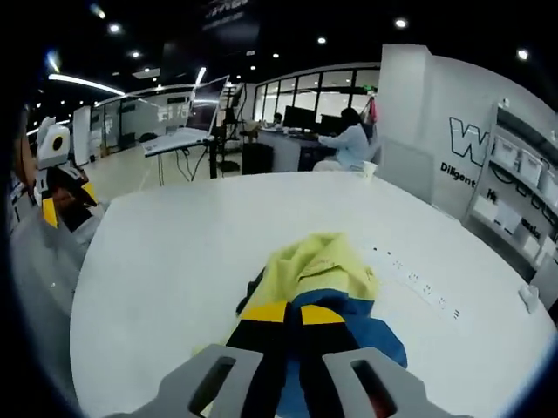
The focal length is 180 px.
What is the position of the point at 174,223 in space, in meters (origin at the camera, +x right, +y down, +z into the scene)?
(-0.243, 0.010, 0.339)

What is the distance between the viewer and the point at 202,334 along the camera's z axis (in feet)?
0.55

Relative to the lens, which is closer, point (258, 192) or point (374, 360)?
point (374, 360)

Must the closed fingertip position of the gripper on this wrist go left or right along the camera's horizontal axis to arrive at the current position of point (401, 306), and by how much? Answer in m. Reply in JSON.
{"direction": "right", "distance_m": 0.166}

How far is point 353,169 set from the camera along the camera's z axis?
5.922ft

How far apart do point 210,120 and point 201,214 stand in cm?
38.1

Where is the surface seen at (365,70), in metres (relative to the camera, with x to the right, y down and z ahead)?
(1.482, -2.868, 2.488)

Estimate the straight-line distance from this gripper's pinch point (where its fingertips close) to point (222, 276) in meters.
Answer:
0.17

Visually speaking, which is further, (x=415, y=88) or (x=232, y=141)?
(x=232, y=141)

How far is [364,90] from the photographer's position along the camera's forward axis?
271.0cm

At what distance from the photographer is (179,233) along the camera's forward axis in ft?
1.03

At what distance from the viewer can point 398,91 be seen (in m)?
1.66

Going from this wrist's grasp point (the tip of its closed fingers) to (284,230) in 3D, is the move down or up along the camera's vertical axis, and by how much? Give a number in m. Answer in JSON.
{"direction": "up", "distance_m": 0.031}

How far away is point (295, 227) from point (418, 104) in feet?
7.94

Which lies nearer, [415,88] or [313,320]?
[313,320]

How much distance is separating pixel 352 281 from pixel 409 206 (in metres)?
0.62

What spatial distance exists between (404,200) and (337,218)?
1.424 ft

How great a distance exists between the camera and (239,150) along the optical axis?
13.792 feet

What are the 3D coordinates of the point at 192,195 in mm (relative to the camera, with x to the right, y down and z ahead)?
(-267, -63, 456)

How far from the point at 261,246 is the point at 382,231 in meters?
0.30

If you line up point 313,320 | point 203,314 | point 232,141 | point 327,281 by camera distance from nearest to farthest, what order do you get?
1. point 313,320
2. point 327,281
3. point 203,314
4. point 232,141

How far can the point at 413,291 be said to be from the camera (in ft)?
0.83

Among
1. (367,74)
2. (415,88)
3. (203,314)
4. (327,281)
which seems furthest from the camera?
(367,74)

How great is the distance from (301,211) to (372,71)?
12.084 ft

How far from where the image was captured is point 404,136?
5.995 feet

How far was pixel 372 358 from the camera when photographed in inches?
1.84

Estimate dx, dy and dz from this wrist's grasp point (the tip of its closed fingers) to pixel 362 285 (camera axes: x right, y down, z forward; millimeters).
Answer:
(56, 6, 25)
